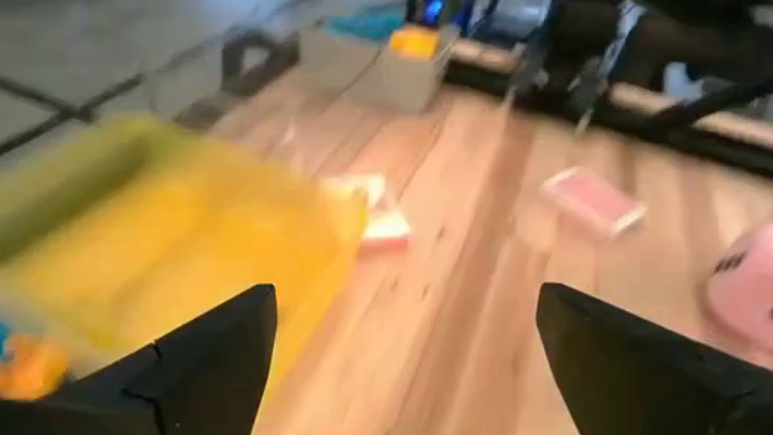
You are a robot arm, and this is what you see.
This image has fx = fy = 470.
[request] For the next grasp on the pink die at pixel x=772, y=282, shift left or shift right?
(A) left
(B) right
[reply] B
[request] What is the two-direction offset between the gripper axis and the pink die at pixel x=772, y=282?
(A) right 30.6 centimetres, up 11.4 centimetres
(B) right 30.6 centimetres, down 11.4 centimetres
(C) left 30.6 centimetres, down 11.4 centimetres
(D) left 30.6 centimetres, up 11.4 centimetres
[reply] B
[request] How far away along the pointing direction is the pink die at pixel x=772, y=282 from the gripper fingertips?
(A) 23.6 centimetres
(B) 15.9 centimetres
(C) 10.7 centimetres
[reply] A
